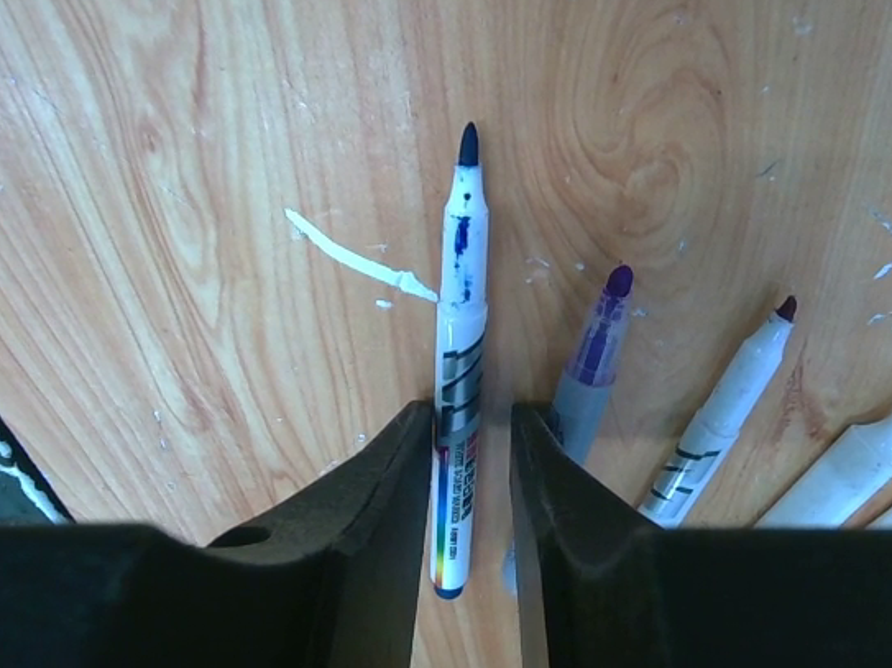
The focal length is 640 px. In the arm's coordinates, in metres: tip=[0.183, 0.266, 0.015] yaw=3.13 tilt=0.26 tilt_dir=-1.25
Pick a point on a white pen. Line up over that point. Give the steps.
White pen: pixel (712, 430)
Where the gripper would land: (470, 419)
Error right in the picture ≈ 0.052 m
Error up in the picture ≈ 0.008 m
Picture right, in the arm's axes = (cos(yaw), sin(yaw)) = (cos(3.13), sin(3.13)) = (-1.000, 0.012)
Picture up, in the arm's axes = (-sin(yaw), cos(yaw)) = (-0.012, -1.000)
Move = error right × picture right + error up × picture up = 0.052 × (-1.000, 0.012) + 0.008 × (-0.012, -1.000) = (-0.052, -0.007) m
New position = tip + move = (0.183, 0.266) + (-0.052, -0.007) = (0.131, 0.259) m
Distance to move = √((-0.052)² + (-0.007)²) = 0.052 m
Lined up to begin with (within 0.02 m)? 0.052 ≥ 0.02, so no
